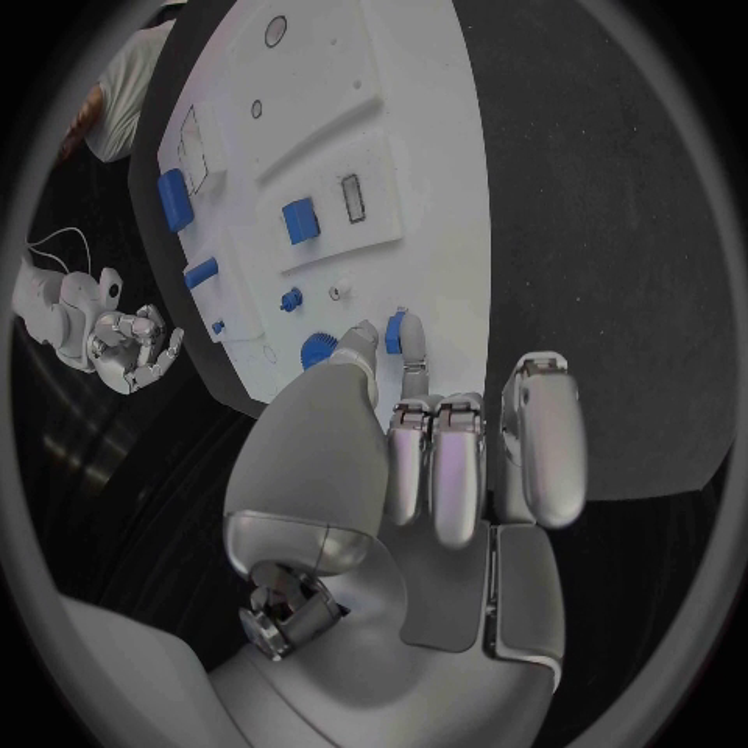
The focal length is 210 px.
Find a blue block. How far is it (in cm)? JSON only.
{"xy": [303, 225], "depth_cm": 11.7}
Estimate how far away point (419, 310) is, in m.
0.14
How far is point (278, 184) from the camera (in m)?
0.13
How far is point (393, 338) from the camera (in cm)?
13.7
